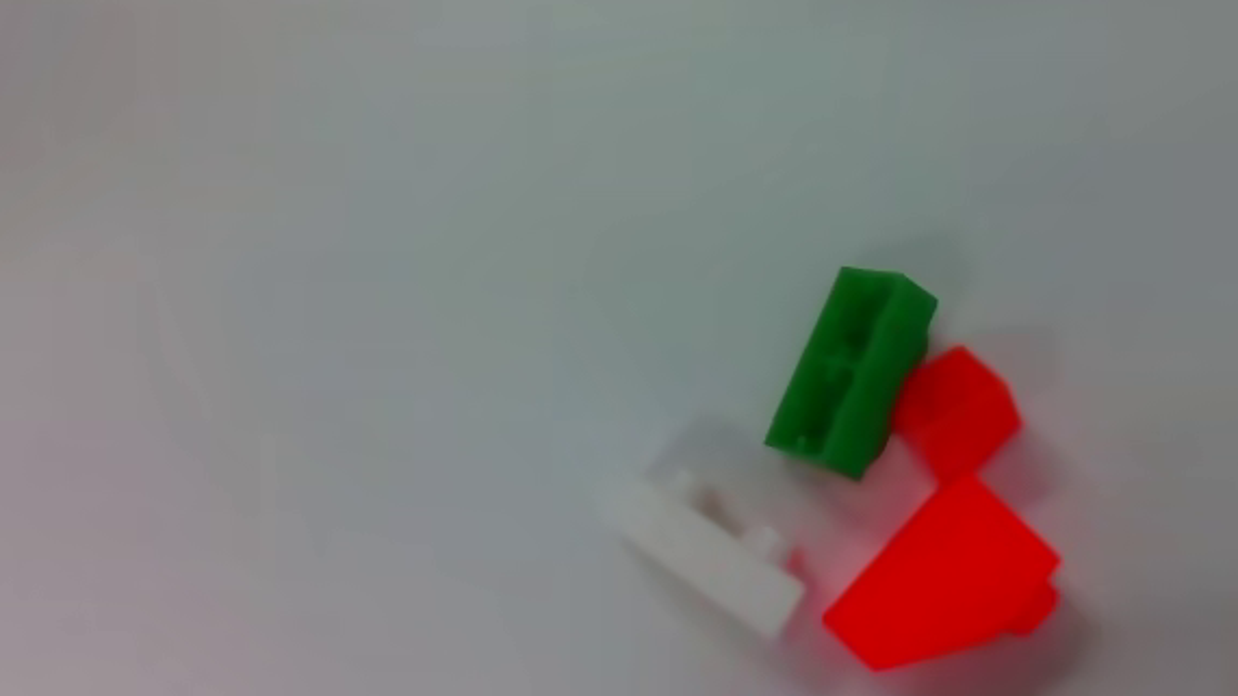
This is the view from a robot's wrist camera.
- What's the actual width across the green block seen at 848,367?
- 0.6 in
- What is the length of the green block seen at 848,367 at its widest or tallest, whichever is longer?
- 1.3 in
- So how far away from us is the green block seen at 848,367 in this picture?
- 8.0 in
